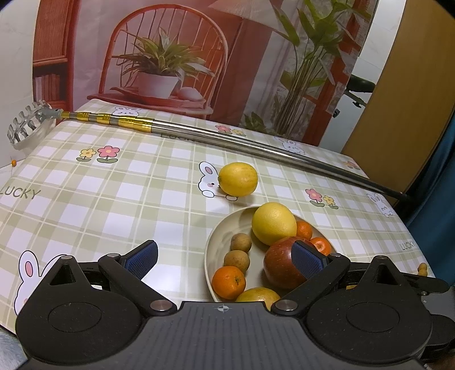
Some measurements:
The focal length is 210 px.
Query: Of the lemon at [237, 179] and the reddish-brown apple at [280, 270], which one is farther from the camera?
Result: the lemon
Query: Check whether the width of the lemon at [237, 179] is under 30 mm.
Result: no
Query: dist the lemon at [237, 179] to the reddish-brown apple at [280, 270]?
Result: ~157 mm
